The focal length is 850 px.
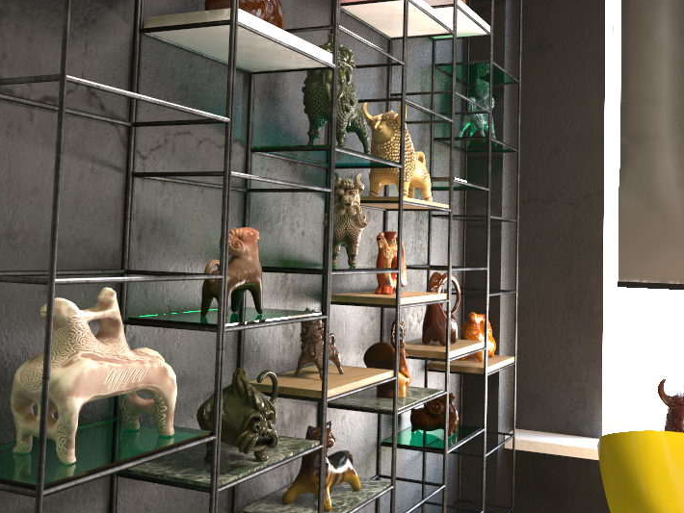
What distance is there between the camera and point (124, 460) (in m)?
1.59

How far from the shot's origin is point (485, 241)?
4.17 metres

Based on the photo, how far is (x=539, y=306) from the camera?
4.36m

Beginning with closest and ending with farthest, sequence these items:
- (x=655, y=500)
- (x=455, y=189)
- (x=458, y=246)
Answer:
(x=655, y=500), (x=455, y=189), (x=458, y=246)

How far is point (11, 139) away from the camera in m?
1.64

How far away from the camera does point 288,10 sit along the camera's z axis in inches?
101

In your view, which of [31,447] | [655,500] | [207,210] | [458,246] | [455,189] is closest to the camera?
[31,447]

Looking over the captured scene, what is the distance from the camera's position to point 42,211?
68.0 inches

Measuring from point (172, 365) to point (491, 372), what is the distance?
191cm

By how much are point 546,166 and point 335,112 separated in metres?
2.31

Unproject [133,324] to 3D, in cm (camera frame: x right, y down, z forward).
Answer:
(-47, 15, 195)

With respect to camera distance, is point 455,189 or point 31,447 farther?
point 455,189

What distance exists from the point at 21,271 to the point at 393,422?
1.40 m

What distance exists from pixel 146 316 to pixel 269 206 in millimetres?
631

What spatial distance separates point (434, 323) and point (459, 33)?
1263 mm

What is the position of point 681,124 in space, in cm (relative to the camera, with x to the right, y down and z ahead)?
(165, -64, 407)

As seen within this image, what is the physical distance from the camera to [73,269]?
71.4 inches

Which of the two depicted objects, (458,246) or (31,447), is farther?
(458,246)

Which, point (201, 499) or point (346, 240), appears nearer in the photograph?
point (201, 499)

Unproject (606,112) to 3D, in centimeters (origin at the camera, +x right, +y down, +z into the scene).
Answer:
(134, -73, 425)

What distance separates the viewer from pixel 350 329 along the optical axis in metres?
3.05

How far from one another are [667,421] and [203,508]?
2094 mm

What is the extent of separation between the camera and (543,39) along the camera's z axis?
434 centimetres
